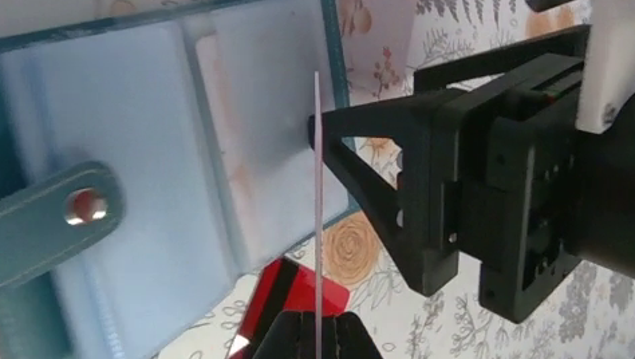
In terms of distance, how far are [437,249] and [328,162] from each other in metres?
0.067

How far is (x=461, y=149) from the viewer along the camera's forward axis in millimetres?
162

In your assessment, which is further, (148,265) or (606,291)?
(606,291)

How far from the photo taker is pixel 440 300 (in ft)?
1.058

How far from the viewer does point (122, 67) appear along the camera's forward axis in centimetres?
17.4

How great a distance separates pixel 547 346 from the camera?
0.418 m

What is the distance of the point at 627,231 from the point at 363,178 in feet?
0.295

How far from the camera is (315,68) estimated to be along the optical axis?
9.56 inches

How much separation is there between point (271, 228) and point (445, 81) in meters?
0.102

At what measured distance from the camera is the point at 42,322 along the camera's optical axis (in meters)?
0.161

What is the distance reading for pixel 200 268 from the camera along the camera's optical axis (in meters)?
0.199

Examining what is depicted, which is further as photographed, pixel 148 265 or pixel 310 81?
pixel 310 81

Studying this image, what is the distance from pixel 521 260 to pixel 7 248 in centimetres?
13.5

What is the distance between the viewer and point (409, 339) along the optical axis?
306 mm

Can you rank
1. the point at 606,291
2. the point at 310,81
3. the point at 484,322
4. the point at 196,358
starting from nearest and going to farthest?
the point at 196,358
the point at 310,81
the point at 484,322
the point at 606,291

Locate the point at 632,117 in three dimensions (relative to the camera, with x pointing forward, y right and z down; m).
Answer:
(0.164, 0.090, -0.018)

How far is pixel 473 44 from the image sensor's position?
12.94 inches

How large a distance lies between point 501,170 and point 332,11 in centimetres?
12.2

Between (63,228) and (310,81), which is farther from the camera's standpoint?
(310,81)

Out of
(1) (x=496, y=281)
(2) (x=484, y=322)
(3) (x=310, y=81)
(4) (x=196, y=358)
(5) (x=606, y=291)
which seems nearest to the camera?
(1) (x=496, y=281)

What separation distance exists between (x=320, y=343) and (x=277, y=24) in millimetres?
166

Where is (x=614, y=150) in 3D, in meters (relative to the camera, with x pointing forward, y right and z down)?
(0.162, 0.083, -0.008)

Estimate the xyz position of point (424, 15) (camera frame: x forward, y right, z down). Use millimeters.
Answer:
(296, 55, -85)
